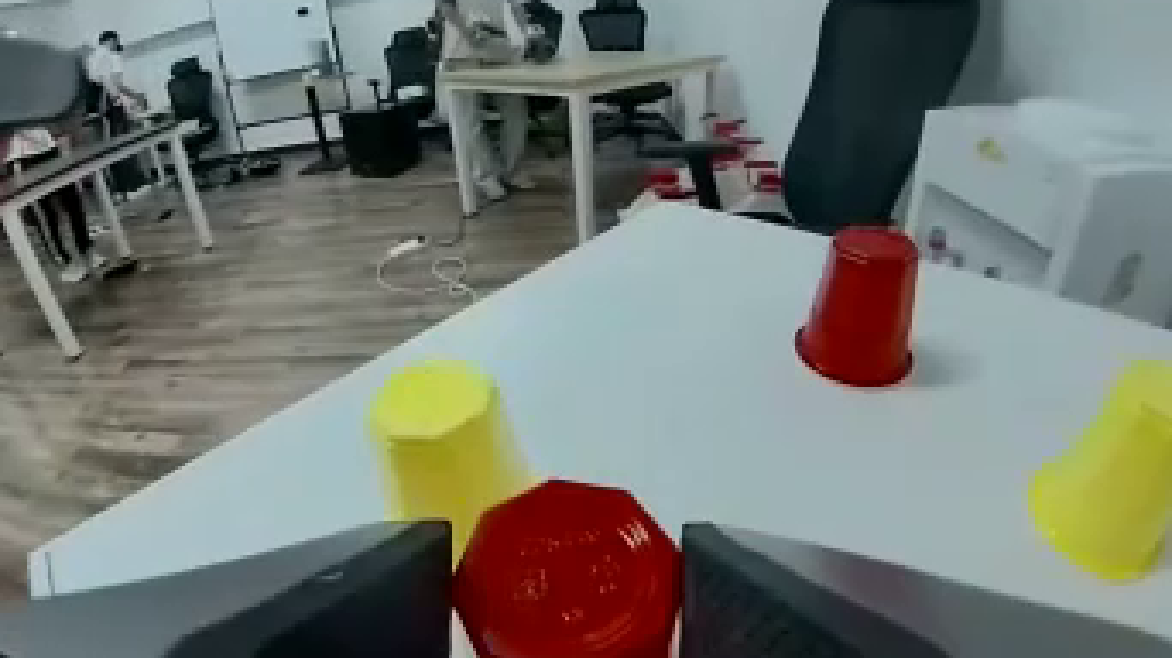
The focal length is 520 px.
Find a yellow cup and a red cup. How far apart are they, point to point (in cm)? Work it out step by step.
Yellow cup: pixel (450, 457), depth: about 16.7 cm
Red cup: pixel (601, 567), depth: about 9.5 cm
Gap in the image plane: about 4.7 cm
Depth gap = 16.7 - 9.5 = 7.2 cm
Distance = sqrt(gap in the image plane^2 + depth gap^2) = sqrt(4.7^2 + 7.2^2) = 8.6 cm
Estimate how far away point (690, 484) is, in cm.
23.0
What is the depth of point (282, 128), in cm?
458.8
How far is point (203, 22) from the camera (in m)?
4.13
